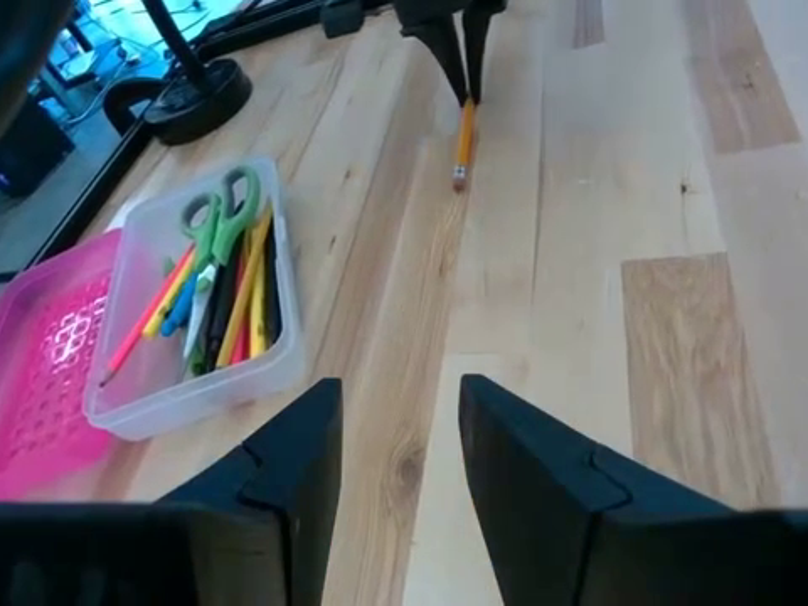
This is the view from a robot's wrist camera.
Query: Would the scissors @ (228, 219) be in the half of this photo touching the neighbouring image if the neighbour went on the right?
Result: no
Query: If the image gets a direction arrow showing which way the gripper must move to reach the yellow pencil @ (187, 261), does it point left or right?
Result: left
